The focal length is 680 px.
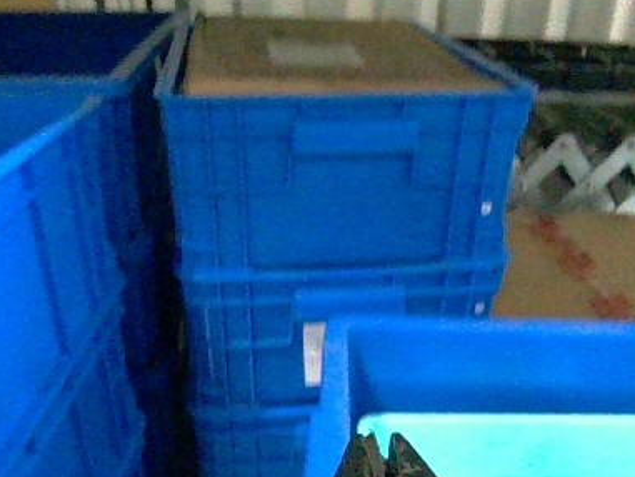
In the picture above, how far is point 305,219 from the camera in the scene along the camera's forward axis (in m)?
0.592

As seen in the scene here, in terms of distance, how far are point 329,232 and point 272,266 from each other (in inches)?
2.29

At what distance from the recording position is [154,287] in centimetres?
65.6

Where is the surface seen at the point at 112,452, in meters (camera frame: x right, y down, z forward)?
(-0.173, 0.182, 0.562)

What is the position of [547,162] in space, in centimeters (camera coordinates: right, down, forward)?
(36.5, -11.8, 109.6)

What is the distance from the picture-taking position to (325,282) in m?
0.612

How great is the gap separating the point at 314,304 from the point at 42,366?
24.9cm

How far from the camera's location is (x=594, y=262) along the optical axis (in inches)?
37.16

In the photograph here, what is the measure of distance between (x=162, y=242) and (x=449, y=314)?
290mm

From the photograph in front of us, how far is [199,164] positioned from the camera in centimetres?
56.2

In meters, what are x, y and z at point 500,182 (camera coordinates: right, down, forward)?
(0.164, -0.049, 0.615)

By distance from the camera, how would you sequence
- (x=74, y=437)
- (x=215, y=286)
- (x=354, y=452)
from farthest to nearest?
1. (x=215, y=286)
2. (x=74, y=437)
3. (x=354, y=452)

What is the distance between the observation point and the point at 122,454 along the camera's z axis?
58.9 cm

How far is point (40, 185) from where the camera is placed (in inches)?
16.81

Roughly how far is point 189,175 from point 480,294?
294 millimetres

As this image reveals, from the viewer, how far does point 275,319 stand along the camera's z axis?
24.30 inches

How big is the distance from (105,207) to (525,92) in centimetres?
36.2

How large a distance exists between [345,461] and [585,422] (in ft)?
1.461

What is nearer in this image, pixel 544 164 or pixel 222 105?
pixel 222 105

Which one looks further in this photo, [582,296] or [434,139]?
[582,296]

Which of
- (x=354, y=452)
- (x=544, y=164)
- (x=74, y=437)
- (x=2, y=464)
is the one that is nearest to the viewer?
(x=354, y=452)

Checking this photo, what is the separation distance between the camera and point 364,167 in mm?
582

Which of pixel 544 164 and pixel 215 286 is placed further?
pixel 544 164
